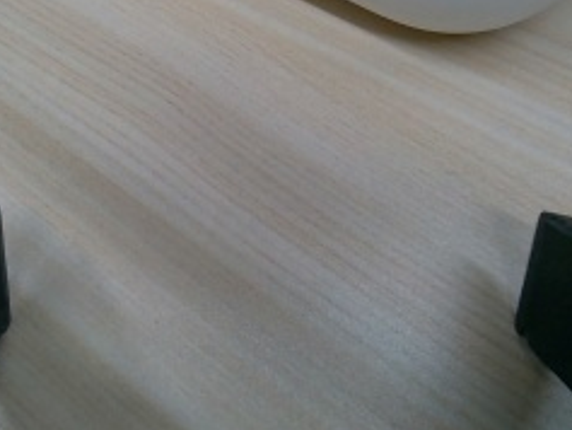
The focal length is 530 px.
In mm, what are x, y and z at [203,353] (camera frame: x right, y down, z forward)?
(-15, 25, 97)

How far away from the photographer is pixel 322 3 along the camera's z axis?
133mm

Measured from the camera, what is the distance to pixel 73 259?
0.328 feet

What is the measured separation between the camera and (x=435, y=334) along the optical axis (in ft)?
0.34

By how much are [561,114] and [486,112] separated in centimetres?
1.7

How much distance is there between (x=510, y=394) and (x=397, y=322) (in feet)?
0.07

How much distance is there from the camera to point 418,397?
0.10 metres

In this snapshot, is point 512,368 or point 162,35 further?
point 162,35

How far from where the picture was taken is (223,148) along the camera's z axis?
0.372 feet

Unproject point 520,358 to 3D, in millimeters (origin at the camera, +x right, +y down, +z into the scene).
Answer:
(42, 26, 104)

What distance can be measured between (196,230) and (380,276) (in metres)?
0.04

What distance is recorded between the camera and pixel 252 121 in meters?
0.12

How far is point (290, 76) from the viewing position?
12.3 cm

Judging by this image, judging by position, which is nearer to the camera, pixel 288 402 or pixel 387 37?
pixel 288 402

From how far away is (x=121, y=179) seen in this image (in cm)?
10.8

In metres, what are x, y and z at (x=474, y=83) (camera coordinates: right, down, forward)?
(0.043, -0.031, 0.128)

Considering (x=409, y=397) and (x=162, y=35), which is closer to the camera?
(x=409, y=397)

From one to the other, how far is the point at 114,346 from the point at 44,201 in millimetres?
34

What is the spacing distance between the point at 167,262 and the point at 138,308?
10mm

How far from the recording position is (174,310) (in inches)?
3.90

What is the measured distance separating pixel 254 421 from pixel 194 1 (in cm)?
9.9
